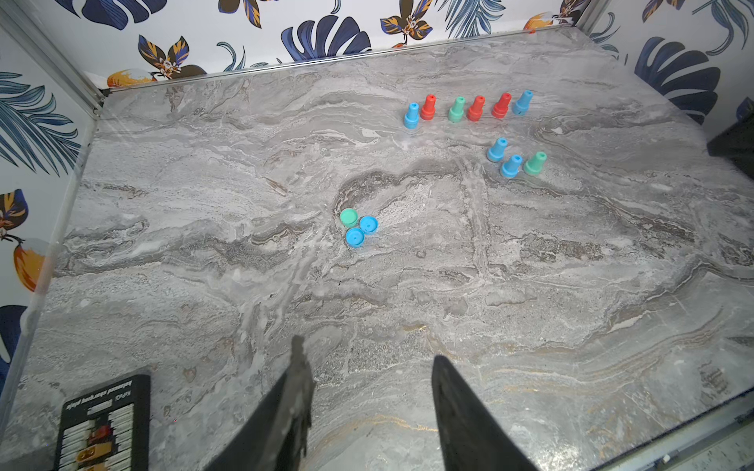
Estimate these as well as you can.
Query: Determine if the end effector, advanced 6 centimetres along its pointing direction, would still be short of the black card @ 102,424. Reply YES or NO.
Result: YES
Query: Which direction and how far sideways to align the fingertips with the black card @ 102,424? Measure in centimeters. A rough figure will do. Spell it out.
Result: Twenty-five centimetres to the left
